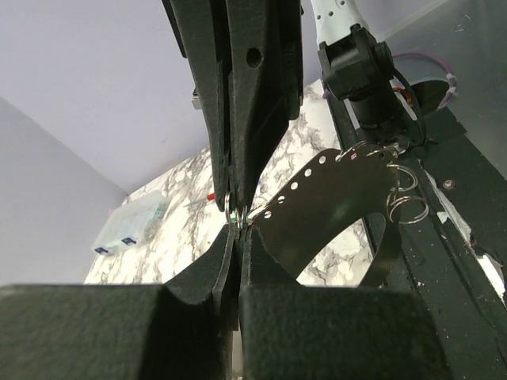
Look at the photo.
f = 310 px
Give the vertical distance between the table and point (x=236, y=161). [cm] 24.5cm.
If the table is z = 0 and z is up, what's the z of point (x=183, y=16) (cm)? 30.9cm.
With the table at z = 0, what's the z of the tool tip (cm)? 23.0cm.
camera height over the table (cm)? 31.9cm.
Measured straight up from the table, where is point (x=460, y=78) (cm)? 0.0cm.
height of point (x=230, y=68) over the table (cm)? 27.8cm.
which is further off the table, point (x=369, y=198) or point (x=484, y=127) Point (x=369, y=198).
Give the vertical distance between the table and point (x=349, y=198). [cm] 18.9cm.
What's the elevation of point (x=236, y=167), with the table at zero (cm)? 24.3cm.
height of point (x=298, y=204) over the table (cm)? 20.7cm.
